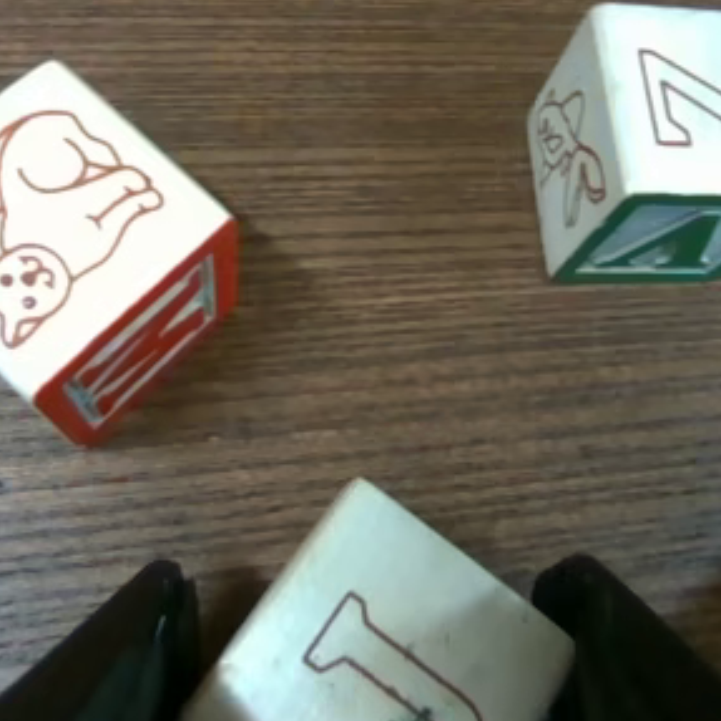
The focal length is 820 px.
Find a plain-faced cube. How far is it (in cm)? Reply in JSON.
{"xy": [672, 144], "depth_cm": 10.9}
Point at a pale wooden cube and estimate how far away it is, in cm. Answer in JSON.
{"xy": [393, 661], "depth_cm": 7.9}
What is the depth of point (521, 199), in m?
0.137
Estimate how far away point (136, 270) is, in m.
0.091
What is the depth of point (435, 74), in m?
0.144
